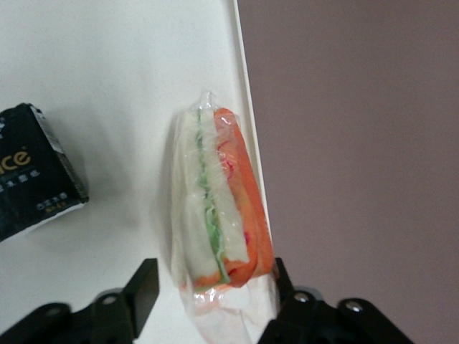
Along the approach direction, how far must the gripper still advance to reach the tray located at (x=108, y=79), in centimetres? 7.6cm
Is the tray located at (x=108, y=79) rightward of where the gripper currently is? no
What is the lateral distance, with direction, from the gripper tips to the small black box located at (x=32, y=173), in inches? 4.6in left
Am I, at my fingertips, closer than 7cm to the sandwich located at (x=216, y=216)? yes
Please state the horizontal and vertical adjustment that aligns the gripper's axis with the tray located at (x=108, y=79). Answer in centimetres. 8.8cm left, 11.7cm up
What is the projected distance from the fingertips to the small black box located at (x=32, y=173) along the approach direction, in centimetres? 2.4cm
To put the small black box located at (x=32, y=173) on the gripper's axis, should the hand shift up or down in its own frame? up
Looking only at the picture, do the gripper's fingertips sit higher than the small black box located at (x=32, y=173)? no
